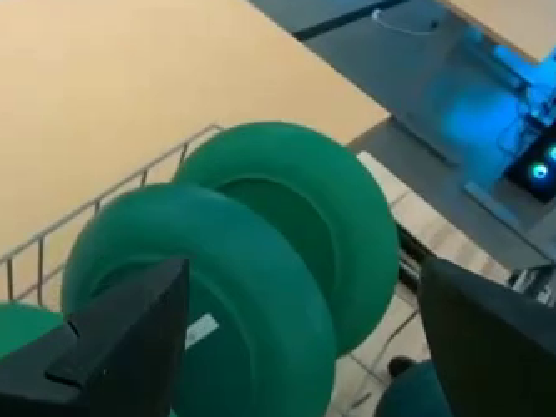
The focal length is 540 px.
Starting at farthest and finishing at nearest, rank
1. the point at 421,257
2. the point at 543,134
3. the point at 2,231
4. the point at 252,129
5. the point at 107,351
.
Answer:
the point at 543,134 > the point at 421,257 > the point at 2,231 > the point at 252,129 > the point at 107,351

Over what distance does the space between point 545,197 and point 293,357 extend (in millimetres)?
2422

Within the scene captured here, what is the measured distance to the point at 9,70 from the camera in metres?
0.795

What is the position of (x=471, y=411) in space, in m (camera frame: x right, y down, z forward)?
(0.031, 0.032, 0.088)

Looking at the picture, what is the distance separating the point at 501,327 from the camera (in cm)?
7.8

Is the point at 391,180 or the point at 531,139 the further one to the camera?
the point at 531,139

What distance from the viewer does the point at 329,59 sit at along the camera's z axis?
104.89 inches

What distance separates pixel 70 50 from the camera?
87.7 centimetres

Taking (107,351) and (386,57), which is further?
(386,57)

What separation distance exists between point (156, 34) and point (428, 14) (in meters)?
2.853

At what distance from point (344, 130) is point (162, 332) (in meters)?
0.941

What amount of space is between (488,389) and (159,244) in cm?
33.3

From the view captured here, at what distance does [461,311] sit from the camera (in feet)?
0.291

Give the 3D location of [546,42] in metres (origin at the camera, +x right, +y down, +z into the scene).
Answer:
(0.936, -0.581, 1.897)

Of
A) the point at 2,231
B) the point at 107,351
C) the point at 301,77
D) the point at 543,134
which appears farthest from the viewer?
the point at 543,134

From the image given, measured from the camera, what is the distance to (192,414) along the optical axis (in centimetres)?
41.6

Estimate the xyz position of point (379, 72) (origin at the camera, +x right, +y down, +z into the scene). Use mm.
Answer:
(513, -692, 2745)

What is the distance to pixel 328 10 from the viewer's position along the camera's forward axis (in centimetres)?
297.6

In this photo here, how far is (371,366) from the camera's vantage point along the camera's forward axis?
0.679m

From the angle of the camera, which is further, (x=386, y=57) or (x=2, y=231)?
(x=386, y=57)

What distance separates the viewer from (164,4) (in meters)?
1.067

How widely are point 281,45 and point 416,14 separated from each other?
8.345 ft

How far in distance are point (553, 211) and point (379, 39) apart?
4.300 feet
